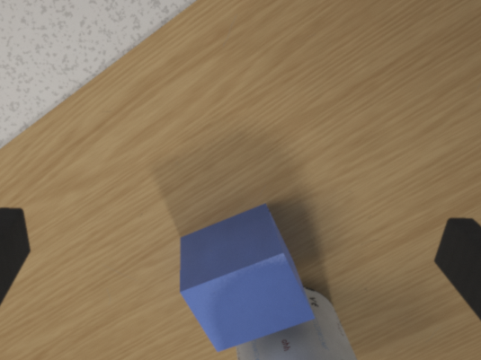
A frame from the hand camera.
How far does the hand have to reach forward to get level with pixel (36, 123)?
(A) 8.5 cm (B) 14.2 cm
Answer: B
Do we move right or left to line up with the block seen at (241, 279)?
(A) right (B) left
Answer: A
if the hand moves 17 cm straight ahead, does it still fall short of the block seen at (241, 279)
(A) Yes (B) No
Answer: B
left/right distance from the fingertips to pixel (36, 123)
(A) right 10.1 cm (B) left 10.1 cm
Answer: B
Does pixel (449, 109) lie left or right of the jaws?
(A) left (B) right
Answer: B
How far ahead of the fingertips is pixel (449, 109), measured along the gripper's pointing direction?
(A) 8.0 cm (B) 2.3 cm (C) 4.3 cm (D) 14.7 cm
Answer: D
